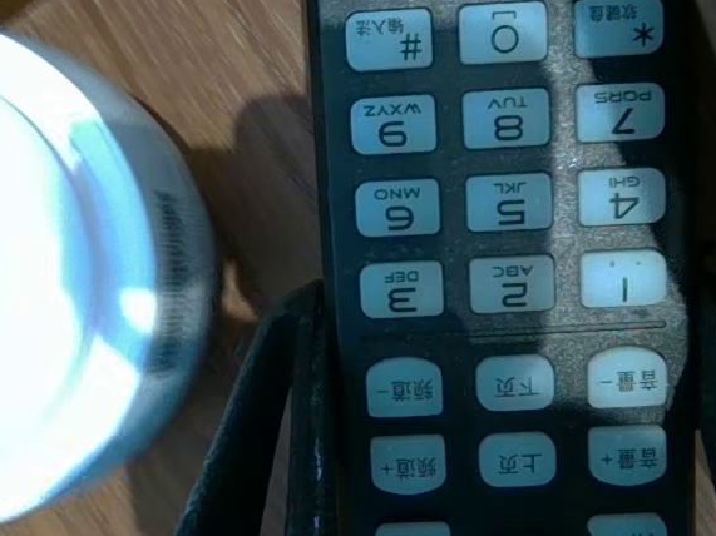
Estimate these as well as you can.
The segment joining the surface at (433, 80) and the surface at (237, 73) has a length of four inches.
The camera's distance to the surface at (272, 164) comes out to seven inches.
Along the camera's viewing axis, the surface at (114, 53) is seven inches out.
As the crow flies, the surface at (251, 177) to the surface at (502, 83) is four inches.
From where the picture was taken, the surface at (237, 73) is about seven inches away.
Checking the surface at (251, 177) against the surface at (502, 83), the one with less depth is the surface at (502, 83).
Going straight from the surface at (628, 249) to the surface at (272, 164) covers four inches.
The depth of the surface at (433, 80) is four inches.
